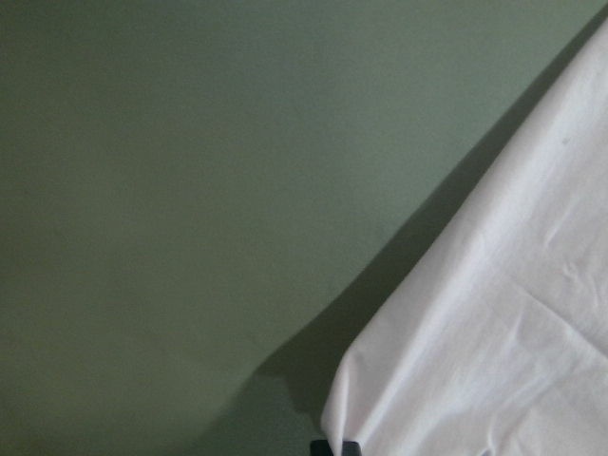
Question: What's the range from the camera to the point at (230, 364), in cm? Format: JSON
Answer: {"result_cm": 17.8}

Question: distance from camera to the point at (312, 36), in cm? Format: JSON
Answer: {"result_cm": 18.4}

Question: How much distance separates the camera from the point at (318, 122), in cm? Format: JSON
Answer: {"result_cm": 18.3}

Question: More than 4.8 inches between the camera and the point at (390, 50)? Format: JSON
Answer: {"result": true}

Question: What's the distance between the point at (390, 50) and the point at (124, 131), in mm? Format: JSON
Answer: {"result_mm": 115}

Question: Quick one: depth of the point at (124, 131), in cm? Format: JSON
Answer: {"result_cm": 17.7}

